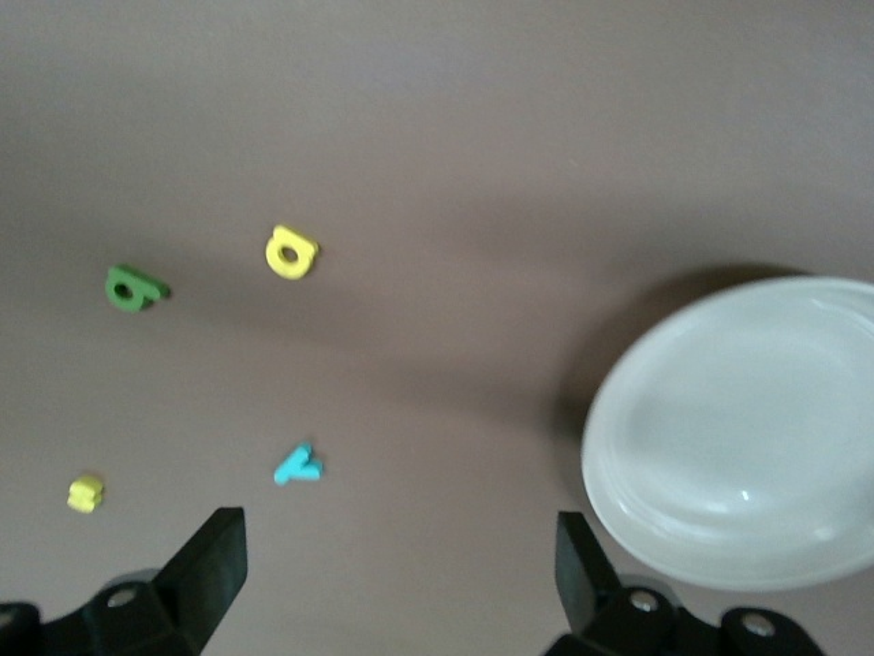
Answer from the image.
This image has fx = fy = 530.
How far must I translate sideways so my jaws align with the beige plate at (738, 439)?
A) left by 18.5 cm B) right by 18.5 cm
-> B)
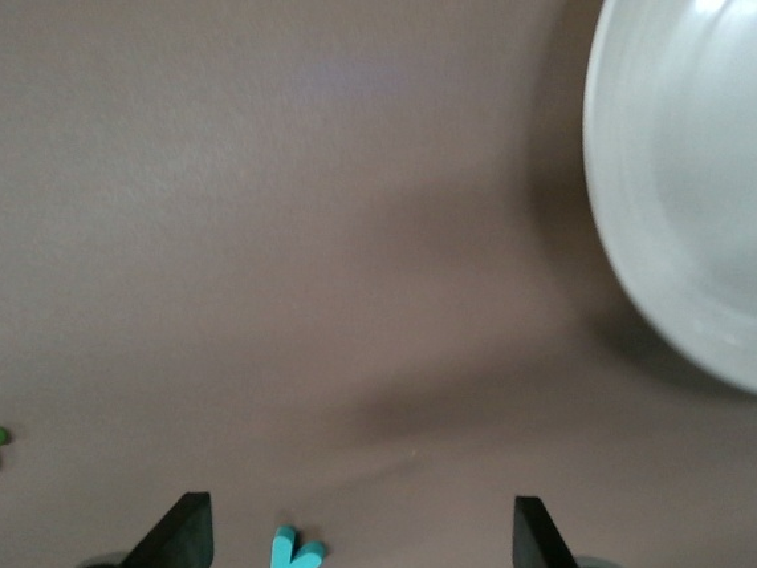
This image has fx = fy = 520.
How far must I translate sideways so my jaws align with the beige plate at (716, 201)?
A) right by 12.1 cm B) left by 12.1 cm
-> A)
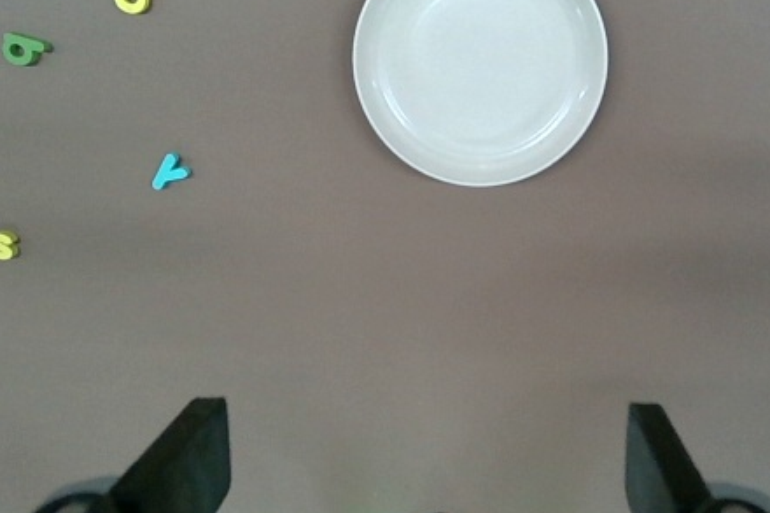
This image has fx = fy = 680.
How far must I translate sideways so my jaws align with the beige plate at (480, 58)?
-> Right by 1.6 cm.
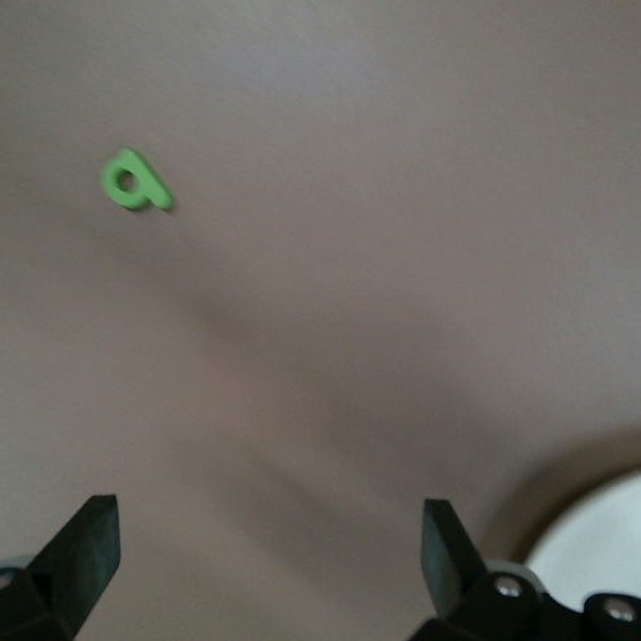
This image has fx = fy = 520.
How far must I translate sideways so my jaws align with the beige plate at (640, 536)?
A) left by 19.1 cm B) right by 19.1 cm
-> B)
